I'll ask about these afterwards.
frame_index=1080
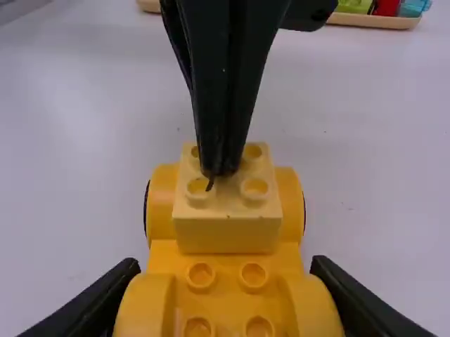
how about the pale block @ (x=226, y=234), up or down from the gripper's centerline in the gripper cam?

up

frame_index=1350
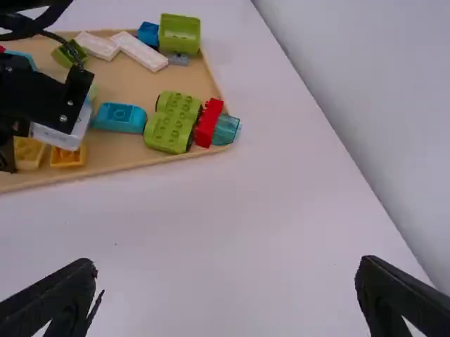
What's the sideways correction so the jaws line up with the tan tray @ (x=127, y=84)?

left by 14.9 cm

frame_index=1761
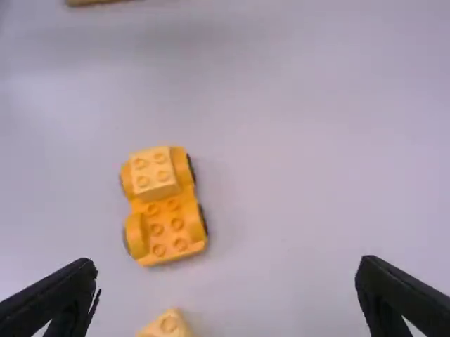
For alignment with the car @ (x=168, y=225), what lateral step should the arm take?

left by 4.4 cm

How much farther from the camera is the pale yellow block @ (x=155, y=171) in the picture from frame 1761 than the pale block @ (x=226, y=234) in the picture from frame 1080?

12.2 cm

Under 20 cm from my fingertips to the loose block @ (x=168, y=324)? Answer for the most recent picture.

yes

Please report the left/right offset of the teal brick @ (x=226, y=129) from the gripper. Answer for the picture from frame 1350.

left by 0.1 cm

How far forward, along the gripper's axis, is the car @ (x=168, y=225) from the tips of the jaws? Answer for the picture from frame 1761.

9.9 cm

